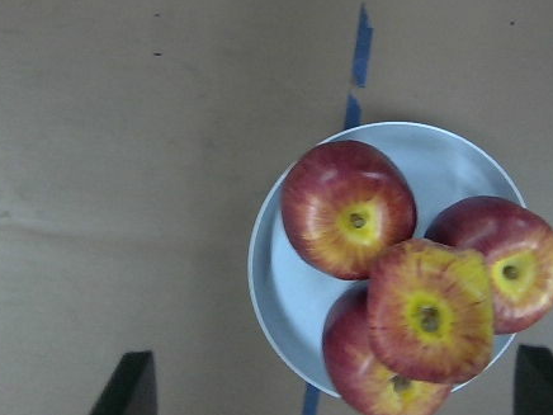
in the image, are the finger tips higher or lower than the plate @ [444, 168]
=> Lower.
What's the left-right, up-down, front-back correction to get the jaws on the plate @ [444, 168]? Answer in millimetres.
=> 86 millimeters right, 24 millimeters up, 222 millimeters forward.
